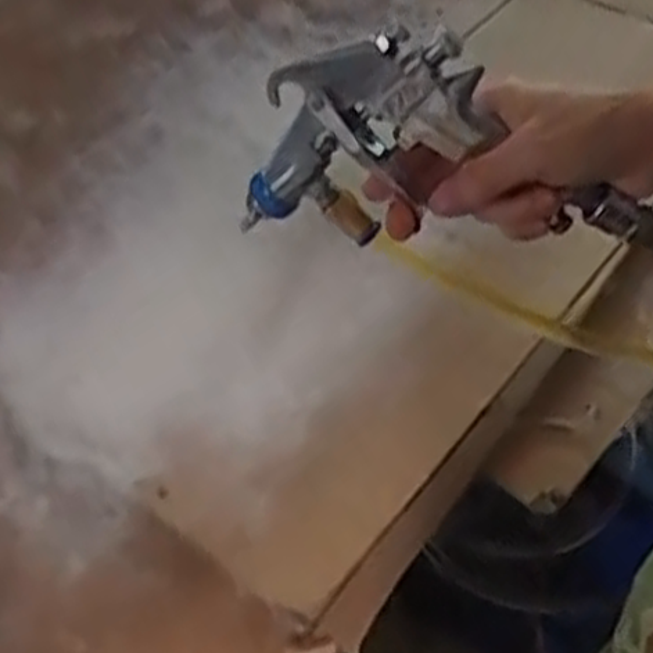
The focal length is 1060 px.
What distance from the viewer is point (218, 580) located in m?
0.57

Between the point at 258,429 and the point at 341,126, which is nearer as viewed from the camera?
the point at 341,126

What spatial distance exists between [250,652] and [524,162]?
28.2 cm

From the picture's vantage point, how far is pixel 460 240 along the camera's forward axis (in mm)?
670

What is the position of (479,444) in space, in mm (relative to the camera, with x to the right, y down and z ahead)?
(85, 66, 595)

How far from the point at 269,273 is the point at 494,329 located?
14.2 centimetres

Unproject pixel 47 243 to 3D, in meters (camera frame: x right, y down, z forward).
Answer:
(-0.180, -0.054, 0.681)

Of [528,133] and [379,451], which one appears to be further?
[379,451]

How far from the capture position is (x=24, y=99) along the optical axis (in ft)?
2.44

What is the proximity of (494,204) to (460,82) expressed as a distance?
2.34 inches

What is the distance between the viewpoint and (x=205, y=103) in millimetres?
716

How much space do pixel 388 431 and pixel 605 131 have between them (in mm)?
199

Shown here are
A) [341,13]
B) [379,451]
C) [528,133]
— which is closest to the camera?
[528,133]

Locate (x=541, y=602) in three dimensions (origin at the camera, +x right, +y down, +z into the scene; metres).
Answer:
(0.172, 0.221, 0.854)

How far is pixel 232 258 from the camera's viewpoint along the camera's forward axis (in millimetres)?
664

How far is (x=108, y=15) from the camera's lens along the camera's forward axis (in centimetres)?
83.5

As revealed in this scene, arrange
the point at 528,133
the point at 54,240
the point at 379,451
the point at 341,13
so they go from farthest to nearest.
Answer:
the point at 341,13, the point at 54,240, the point at 379,451, the point at 528,133

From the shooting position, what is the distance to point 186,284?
0.66 metres

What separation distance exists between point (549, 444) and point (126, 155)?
1.128ft

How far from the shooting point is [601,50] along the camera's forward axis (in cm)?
84.3

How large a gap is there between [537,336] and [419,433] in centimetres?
9.9

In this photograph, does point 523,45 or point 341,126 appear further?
point 523,45

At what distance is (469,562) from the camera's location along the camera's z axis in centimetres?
82.5
